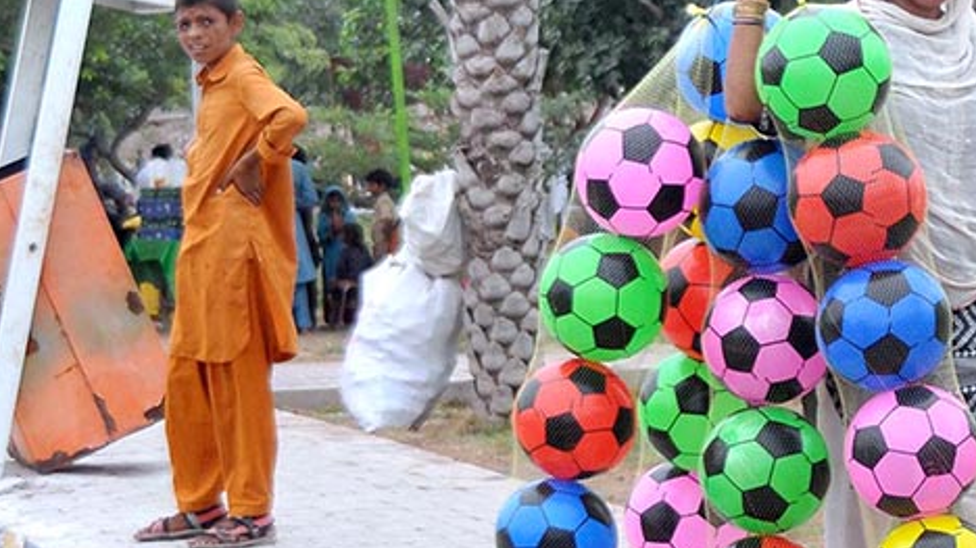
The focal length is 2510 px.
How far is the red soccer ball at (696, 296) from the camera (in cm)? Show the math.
Edge pixels: (705, 243), (666, 339)
Real span ≈ 22.8 cm
Apparent span = √((705 - 666)² + (339 - 243)²) = 104 px
Distance from the camera = focal length × real span / apparent span = 2510 × 22.8 / 104 = 550.3 cm
